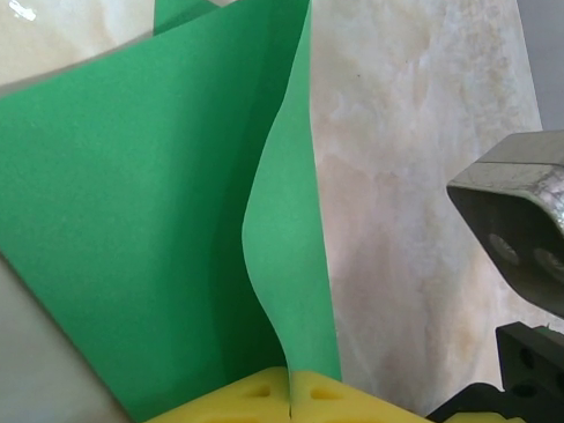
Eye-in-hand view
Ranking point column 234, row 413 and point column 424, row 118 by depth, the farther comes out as point column 424, row 118.
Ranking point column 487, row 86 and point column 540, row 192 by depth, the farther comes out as point column 487, row 86.
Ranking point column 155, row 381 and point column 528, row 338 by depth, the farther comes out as point column 528, row 338.
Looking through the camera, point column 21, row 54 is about 7 cm away.
